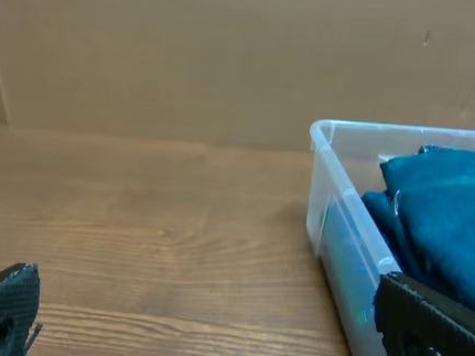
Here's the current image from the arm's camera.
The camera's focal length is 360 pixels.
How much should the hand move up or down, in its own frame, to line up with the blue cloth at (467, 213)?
Down 110 millimetres
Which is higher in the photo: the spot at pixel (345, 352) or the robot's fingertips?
The robot's fingertips
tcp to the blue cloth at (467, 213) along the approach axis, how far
191 millimetres
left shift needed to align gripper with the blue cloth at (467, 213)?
No
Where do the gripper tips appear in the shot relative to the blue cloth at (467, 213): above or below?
Below
